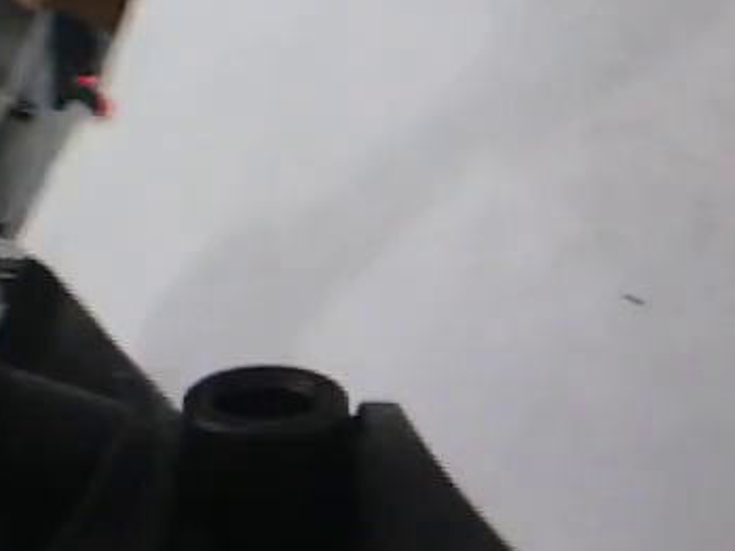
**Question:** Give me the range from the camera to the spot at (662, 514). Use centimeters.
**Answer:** approx. 31.9 cm

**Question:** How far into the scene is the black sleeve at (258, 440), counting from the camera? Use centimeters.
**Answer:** approx. 10.3 cm

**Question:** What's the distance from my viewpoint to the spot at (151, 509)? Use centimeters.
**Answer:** approx. 9.5 cm

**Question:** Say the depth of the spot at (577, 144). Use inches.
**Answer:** approx. 14.4 in

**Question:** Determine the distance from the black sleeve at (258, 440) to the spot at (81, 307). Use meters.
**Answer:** approx. 0.494 m

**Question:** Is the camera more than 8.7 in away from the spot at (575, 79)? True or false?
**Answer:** true

